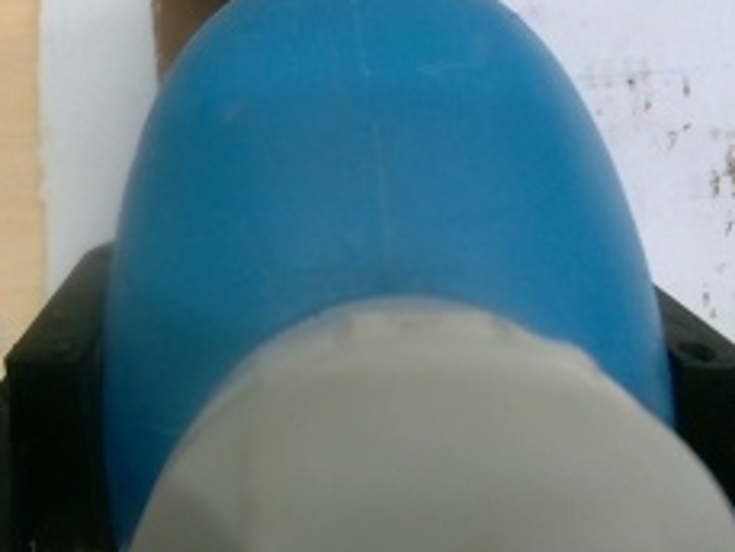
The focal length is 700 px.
Would you say the spot at pixel (662, 149) sits under 55 centimetres away from the camera?
a. No
b. Yes
-> b
Would you say the spot at pixel (733, 171) sits under 100 centimetres away from the camera?
a. Yes
b. No
-> a
Would you say the bottle at (383, 223) sits under 11 centimetres away from the camera?
a. No
b. Yes
-> b
